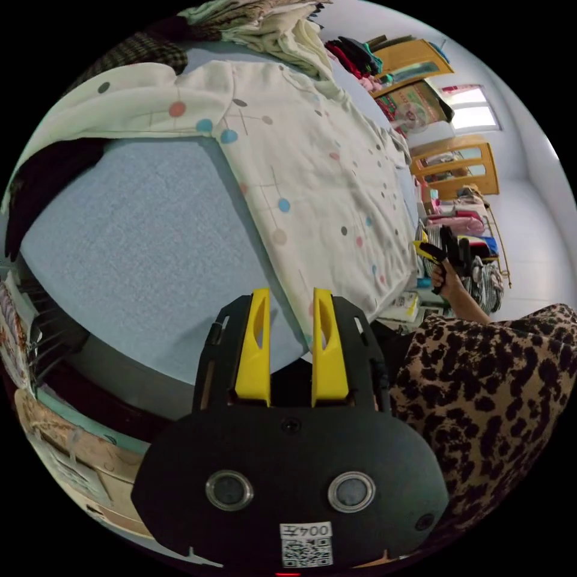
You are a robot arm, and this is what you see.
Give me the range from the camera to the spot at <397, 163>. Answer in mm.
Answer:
Approximately 471 mm.
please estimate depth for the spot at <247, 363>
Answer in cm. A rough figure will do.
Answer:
Estimated at 7 cm.
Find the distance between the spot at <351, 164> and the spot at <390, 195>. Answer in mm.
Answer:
199 mm or so.
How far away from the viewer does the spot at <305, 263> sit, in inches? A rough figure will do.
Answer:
9 in, roughly.
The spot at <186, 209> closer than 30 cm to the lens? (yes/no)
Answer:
Yes.
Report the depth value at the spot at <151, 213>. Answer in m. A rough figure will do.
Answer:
It's roughly 0.12 m from the lens.
